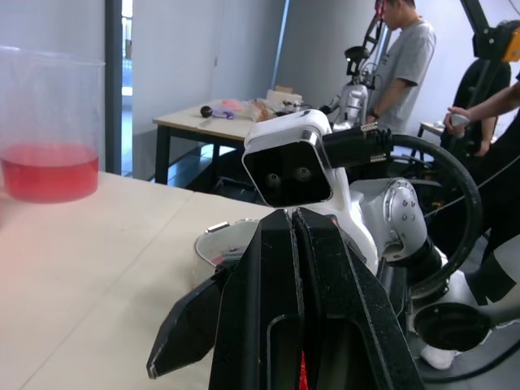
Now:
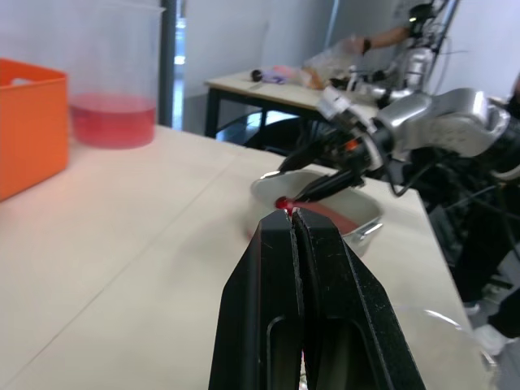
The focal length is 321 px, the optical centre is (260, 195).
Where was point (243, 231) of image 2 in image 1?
[189, 287]
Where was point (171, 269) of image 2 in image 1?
[112, 340]
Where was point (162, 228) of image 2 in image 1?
[105, 292]
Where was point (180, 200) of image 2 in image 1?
[125, 257]
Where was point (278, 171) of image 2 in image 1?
[222, 224]
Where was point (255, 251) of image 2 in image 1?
on the gripper
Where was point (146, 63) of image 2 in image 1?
[87, 115]
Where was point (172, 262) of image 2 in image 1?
[114, 332]
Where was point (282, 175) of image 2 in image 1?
[225, 228]
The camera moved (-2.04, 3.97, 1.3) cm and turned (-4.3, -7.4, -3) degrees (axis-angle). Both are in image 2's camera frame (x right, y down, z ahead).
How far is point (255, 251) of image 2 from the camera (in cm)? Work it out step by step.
Same point in image 1: it moves with the camera, so can't triangulate
Estimated depth ≈ 7.0 cm
